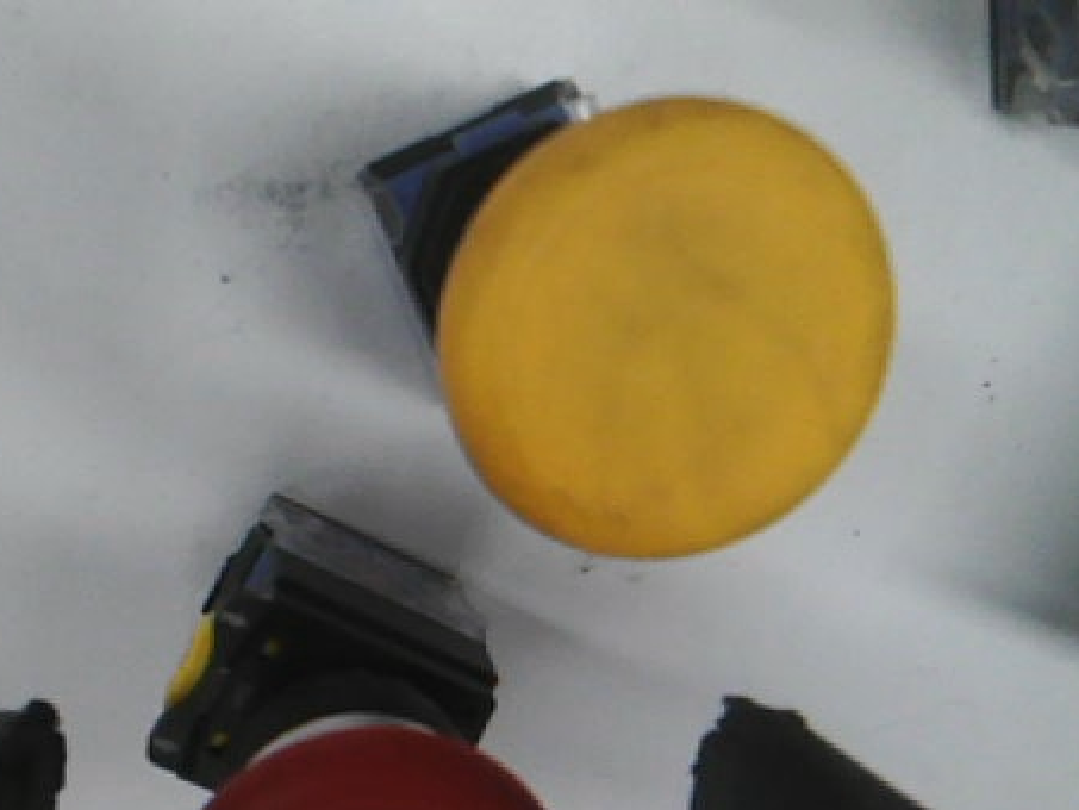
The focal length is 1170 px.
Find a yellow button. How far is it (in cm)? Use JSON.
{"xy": [665, 320], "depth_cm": 9.4}
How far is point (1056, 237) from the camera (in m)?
0.174
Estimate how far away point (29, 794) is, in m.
0.110
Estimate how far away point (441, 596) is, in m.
0.169
